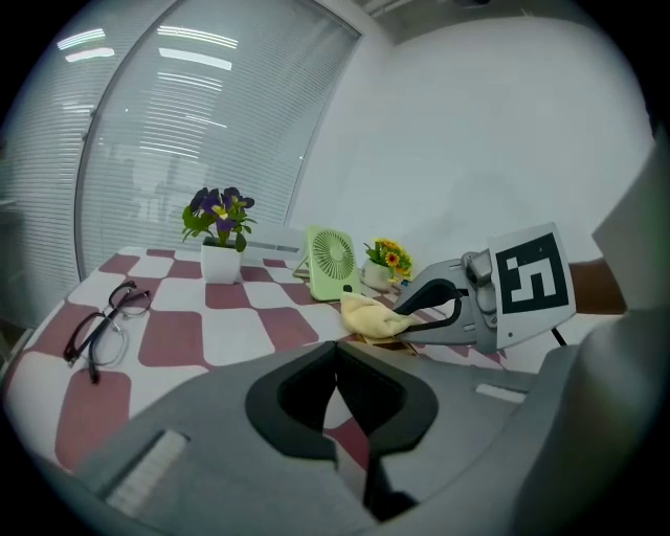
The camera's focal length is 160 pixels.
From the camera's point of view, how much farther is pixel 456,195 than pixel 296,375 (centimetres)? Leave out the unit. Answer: 37.1
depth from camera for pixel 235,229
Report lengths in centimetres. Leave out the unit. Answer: 21.6
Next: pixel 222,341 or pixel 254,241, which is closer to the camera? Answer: pixel 222,341
